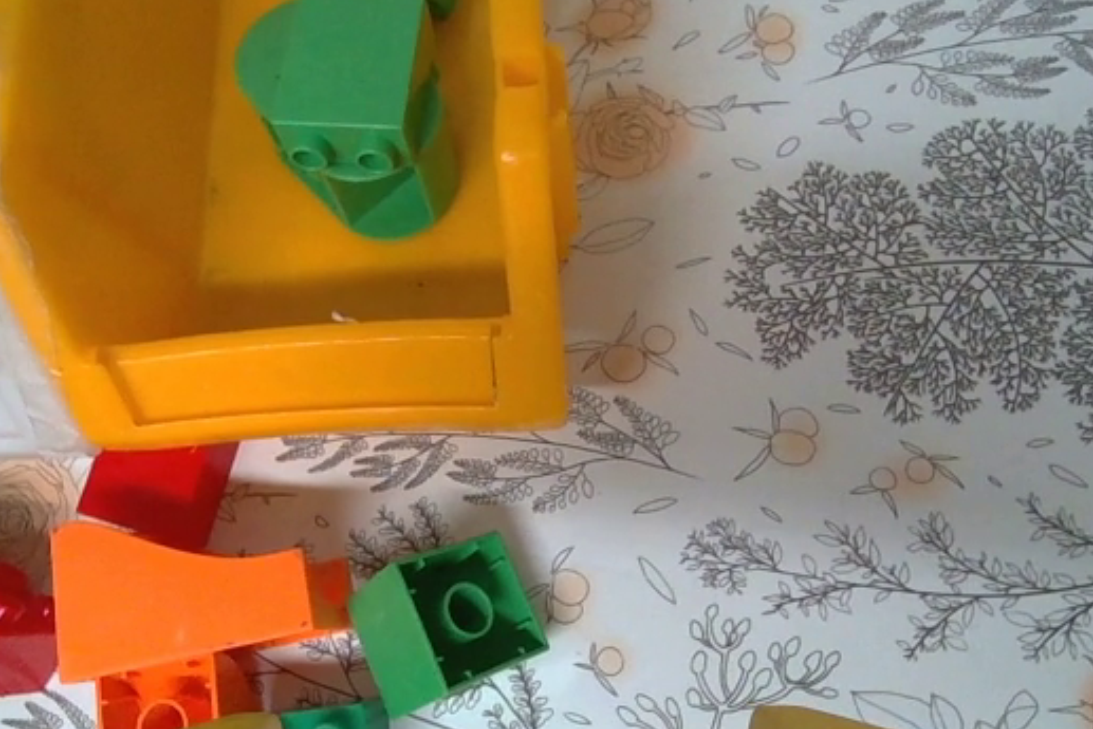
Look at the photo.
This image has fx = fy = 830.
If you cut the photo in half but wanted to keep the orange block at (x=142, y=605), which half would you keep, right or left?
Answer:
left
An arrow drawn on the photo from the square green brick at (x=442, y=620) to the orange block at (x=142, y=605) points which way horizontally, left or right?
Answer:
left
